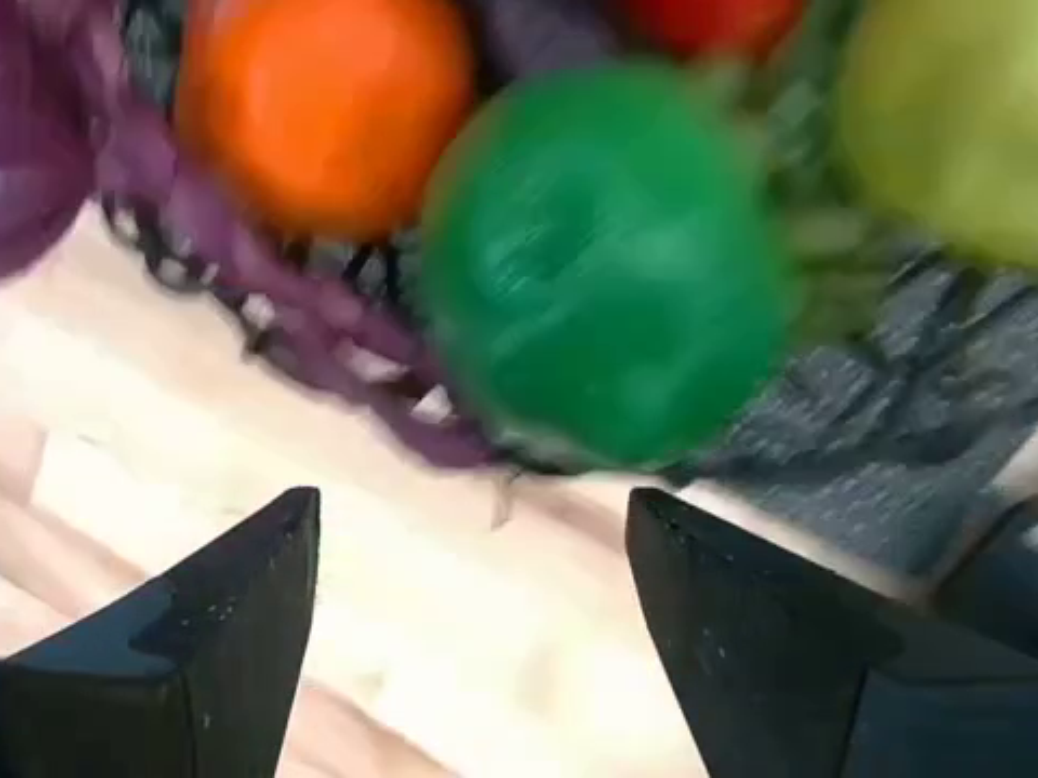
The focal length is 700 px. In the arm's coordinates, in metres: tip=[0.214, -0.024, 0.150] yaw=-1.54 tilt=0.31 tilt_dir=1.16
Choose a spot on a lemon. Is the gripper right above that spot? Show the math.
Lemon: pixel (989, 106)
Where the gripper would land: (566, 348)
Gap right in the image ≈ 0.079 m
Gap up in the image ≈ 0.065 m
Image right, in the arm's axes = (cos(yaw), sin(yaw)) = (cos(-1.54), sin(-1.54)) = (0.031, -1.000)
Image up, in the arm's axes = (-sin(yaw), cos(yaw)) = (1.000, 0.031)
Move = gap right × image right + gap up × image up = 0.079 × (0.031, -1.000) + 0.065 × (1.000, 0.031) = (0.067, -0.077) m
Target = tip + move = (0.214, -0.024) + (0.067, -0.077) = (0.281, -0.101) m
Distance to move = √(0.067² + (-0.077)²) = 0.102 m
Lined up (within 0.02 m)? 0.102 ≥ 0.02, so no
